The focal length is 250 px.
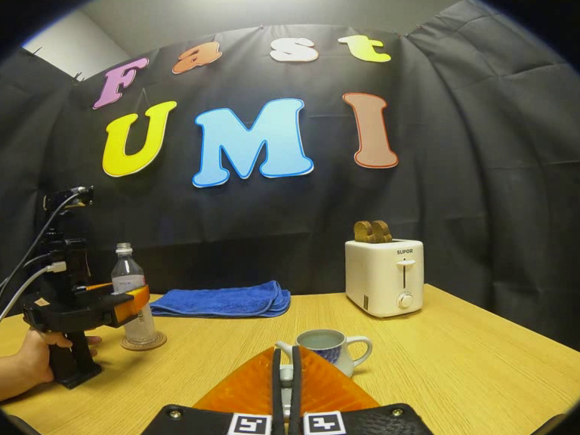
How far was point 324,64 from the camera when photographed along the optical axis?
2.476 feet

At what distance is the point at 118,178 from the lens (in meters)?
0.67

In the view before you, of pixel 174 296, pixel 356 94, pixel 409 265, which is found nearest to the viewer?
pixel 409 265

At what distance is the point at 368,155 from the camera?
0.70m

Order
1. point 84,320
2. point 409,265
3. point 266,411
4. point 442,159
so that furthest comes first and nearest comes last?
point 442,159 > point 409,265 > point 84,320 > point 266,411

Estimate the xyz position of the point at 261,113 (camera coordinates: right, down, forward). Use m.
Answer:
(-0.088, -0.386, 0.714)

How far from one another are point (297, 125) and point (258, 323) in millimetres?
640

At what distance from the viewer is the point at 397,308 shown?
411mm

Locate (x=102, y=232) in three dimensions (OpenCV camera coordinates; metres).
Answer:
(-0.652, 0.035, 0.651)

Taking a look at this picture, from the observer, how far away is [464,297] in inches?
21.89

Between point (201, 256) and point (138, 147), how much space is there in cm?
49.7

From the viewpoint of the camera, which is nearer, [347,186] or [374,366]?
[374,366]

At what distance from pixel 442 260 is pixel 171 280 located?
2.841 ft

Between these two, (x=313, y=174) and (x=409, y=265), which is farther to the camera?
(x=313, y=174)

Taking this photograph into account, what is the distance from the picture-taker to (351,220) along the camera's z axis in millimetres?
683

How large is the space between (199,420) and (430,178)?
83.5 centimetres

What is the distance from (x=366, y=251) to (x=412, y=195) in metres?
0.36

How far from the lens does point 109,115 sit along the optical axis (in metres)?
0.72

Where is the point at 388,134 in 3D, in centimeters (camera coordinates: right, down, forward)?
(32.7, -32.5, 71.6)

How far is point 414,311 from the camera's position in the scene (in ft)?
1.41

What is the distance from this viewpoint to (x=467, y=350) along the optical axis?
22.2 cm

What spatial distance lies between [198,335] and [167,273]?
35.9 centimetres

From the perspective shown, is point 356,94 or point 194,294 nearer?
point 194,294
